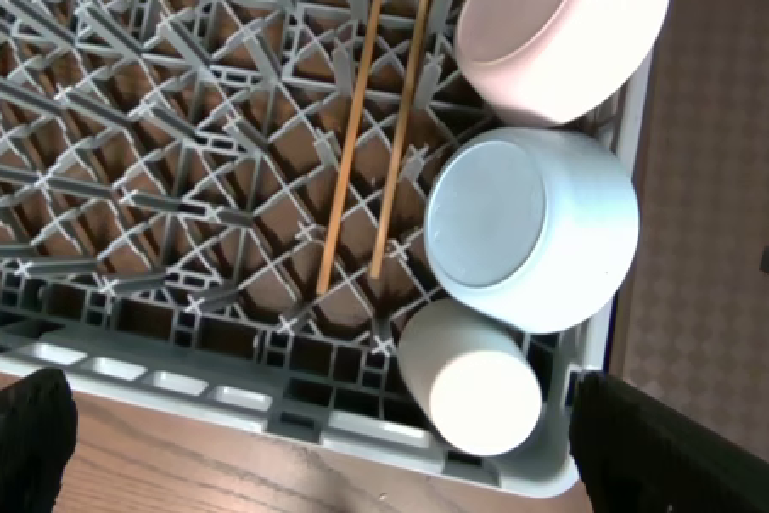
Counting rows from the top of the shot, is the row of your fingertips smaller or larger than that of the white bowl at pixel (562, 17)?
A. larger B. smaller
A.

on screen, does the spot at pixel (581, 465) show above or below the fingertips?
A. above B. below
B.

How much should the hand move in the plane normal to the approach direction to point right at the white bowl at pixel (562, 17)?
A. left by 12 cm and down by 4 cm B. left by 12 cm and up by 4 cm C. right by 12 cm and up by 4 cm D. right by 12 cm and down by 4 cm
C.

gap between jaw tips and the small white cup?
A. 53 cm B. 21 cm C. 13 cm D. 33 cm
B.

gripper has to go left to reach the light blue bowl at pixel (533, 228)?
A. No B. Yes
A.

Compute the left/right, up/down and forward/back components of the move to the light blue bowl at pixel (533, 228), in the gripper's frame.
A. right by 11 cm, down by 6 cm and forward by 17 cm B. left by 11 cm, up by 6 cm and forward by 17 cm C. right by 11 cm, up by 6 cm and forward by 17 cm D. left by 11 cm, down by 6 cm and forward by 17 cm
A.

